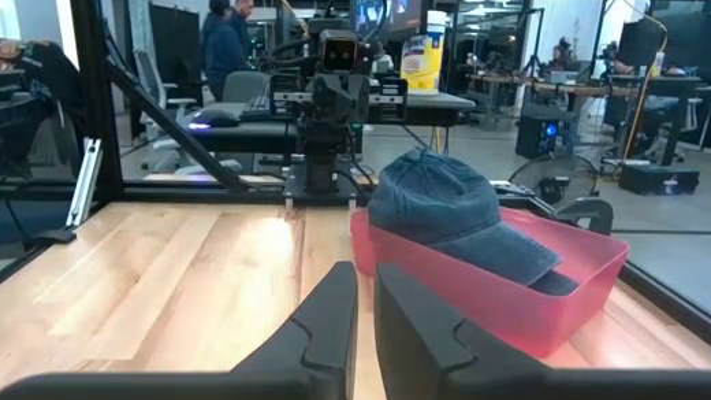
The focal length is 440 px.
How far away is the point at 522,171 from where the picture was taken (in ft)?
9.660

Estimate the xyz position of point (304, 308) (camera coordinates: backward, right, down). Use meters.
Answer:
(-0.076, -0.009, 0.019)

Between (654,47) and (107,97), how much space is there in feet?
15.825

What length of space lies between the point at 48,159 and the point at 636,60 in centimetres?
482.7

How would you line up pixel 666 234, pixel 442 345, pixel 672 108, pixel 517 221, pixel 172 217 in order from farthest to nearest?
pixel 672 108 > pixel 666 234 > pixel 172 217 > pixel 517 221 > pixel 442 345

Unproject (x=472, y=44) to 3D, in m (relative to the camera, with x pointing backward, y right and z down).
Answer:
(-5.353, 1.364, -1.829)

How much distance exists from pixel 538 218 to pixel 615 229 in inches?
120.42

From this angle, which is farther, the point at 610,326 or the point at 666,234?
the point at 666,234

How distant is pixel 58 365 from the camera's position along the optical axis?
351 millimetres

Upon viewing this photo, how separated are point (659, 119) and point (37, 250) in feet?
16.401

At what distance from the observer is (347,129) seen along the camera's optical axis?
29.02 inches

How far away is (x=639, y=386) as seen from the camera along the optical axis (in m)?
0.037

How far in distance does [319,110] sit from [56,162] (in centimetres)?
60.7

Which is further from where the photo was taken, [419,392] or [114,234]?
[114,234]

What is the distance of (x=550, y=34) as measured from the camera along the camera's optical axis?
16.986 ft

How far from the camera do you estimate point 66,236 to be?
0.579 metres

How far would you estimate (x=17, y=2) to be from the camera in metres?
4.276

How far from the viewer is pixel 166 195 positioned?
0.751 metres

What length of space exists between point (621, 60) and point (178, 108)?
13.899ft

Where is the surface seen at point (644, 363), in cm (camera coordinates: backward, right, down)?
(-40.6, 25.5, 14.5)

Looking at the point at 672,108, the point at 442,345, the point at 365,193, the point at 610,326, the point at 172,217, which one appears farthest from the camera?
the point at 672,108

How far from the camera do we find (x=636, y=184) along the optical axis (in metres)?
4.014

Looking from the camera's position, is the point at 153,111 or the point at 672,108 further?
the point at 672,108
